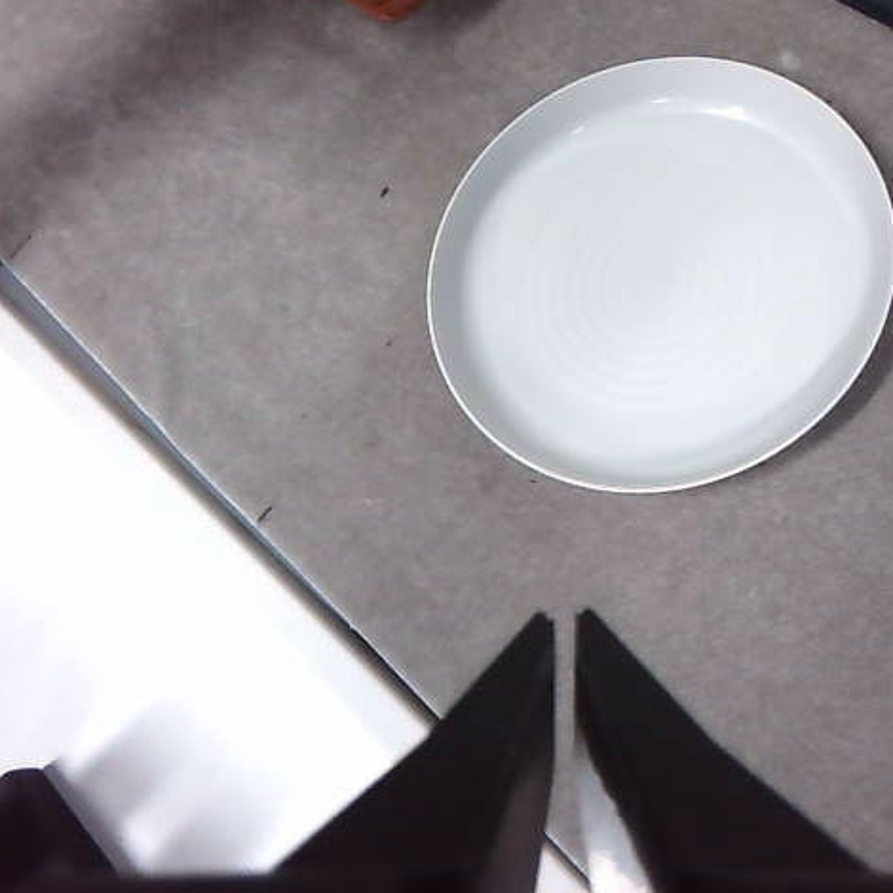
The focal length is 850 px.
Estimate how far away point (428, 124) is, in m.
0.41
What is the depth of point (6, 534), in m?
0.41
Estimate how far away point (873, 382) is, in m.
0.32
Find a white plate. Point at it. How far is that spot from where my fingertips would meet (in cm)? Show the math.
Where the fingertips would meet: at (567, 640), depth ≈ 12.3 cm
White plate: at (662, 276), depth ≈ 35.2 cm
Forward = object depth − fingertip depth = 35.2 − 12.3 = 22.9 cm
Right of the fingertips ≈ 4.1 cm
Down from the fingertips ≈ -9.5 cm
Total distance = √(forward² + right² + down²) = √(22.9² + 4.1² + (-9.5)²) = 25.1 cm
